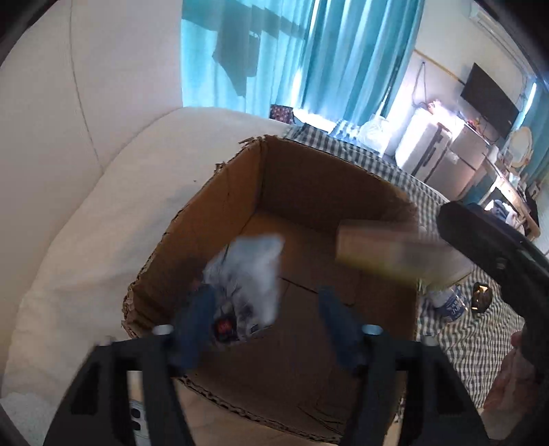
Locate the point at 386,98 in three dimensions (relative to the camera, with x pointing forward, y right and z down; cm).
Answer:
(142.6, 112.4, -127.9)

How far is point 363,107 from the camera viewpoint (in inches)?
63.90

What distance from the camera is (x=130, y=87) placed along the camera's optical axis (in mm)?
330

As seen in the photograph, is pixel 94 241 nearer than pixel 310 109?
Yes

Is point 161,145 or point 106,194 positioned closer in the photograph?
point 106,194

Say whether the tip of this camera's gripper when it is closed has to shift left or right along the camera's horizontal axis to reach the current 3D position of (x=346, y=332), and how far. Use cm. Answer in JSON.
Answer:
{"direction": "right", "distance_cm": 3.3}

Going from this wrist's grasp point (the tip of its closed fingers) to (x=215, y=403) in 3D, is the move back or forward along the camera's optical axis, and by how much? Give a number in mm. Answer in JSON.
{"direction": "back", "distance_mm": 34}

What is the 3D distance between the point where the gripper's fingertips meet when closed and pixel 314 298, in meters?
0.185

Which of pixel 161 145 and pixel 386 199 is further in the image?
pixel 161 145

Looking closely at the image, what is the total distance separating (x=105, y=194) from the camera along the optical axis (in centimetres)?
35.6

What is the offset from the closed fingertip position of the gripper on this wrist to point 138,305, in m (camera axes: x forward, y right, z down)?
(0.006, -0.100, 0.020)

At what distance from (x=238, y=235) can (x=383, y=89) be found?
205.1 centimetres

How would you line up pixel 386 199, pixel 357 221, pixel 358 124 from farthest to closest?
pixel 358 124, pixel 357 221, pixel 386 199

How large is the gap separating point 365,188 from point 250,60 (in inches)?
38.16

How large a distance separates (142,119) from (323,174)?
49.1 cm

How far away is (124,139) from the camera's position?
403 mm

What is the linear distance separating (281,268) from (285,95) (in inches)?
72.51

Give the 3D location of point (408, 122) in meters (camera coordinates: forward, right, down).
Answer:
(1.463, 1.358, -1.074)

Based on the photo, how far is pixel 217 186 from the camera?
0.209m

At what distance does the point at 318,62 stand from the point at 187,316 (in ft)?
7.205

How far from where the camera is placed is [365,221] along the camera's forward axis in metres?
0.282

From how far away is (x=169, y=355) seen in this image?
6.6 cm

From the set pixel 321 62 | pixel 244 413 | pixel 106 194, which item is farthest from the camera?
pixel 321 62

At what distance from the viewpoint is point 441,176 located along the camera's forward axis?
1328 mm

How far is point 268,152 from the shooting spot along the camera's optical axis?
271 mm

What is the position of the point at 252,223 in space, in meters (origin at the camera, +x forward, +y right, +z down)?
(0.350, -0.024, -0.020)

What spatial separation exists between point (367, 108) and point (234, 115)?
176.4 cm
